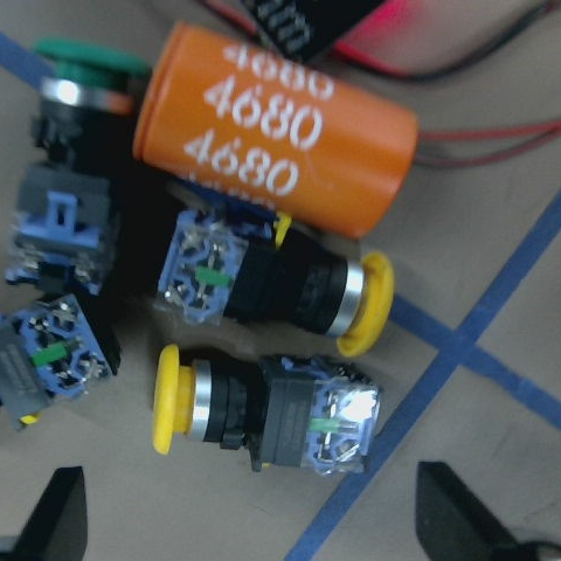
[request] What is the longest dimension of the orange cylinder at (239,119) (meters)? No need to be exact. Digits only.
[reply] 0.08
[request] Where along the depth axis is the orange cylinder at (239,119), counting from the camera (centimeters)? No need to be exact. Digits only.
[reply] 15
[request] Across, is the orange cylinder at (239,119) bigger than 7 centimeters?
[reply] No
